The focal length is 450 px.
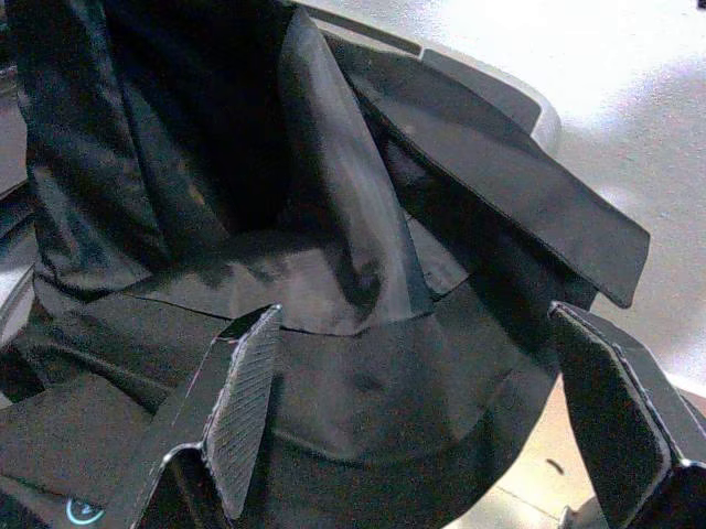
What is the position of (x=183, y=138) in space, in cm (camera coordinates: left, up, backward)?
(7.8, 5.6, -20.3)

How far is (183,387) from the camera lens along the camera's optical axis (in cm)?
7.7

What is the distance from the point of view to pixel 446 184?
208mm

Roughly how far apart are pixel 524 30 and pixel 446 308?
54.5 centimetres

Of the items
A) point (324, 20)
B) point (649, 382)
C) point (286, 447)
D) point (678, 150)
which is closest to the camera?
point (649, 382)

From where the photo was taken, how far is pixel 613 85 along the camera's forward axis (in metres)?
0.573

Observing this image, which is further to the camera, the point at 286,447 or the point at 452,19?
the point at 452,19

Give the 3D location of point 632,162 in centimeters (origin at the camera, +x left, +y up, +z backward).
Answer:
(-38.3, 13.8, -61.6)

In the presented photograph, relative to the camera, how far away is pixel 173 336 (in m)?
0.145

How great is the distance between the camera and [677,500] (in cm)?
6.7

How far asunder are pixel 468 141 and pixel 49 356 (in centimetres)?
19.0

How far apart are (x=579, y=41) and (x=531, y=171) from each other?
47.4 cm

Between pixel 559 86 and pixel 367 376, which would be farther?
pixel 559 86

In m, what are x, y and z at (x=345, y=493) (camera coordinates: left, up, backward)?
(0.003, -0.070, -0.136)

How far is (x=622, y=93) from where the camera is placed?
0.573 metres

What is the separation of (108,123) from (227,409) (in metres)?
0.166

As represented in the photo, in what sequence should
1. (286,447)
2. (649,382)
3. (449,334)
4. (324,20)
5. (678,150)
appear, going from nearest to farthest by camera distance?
(649,382) → (286,447) → (449,334) → (324,20) → (678,150)

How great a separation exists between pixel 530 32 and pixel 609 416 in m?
0.634

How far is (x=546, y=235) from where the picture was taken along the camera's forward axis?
0.188m

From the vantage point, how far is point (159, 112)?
19.9cm

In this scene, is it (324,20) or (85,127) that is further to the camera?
(324,20)

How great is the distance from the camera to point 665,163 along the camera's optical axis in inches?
23.49

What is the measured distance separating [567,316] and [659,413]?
35mm
